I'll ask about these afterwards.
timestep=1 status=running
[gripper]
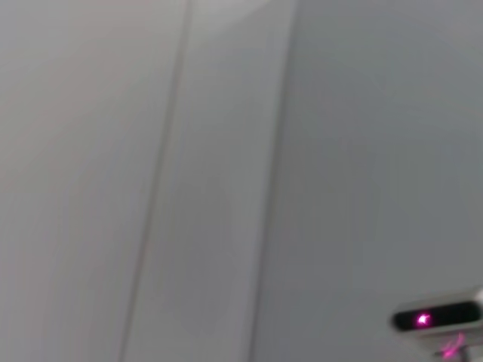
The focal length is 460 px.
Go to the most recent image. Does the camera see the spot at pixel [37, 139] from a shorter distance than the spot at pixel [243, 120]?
yes
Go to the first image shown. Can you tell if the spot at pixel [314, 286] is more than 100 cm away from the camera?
no
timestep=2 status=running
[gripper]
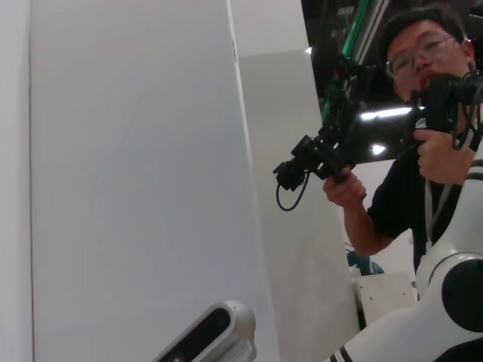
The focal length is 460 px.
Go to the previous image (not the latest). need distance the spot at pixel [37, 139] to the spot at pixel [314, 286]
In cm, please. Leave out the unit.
57.6
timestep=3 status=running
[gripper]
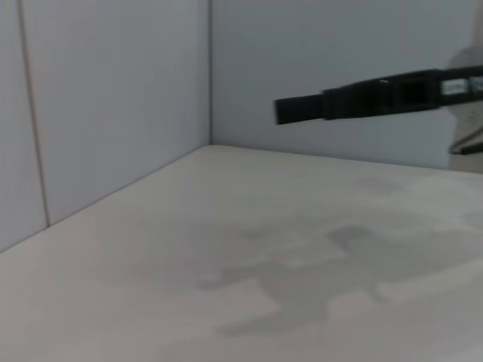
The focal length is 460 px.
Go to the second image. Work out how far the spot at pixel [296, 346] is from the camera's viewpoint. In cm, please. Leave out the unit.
209.8
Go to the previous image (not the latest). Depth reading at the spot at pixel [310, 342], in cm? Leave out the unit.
210.2
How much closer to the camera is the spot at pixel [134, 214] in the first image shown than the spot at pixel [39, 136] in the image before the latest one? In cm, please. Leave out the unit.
26.7
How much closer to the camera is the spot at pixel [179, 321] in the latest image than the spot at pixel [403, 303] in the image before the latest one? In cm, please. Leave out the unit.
172.9
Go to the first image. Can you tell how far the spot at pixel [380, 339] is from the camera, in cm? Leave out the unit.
77.3
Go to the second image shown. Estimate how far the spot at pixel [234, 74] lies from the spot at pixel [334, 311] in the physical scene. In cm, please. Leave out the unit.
158.1
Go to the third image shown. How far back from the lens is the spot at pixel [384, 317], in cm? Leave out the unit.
34.4
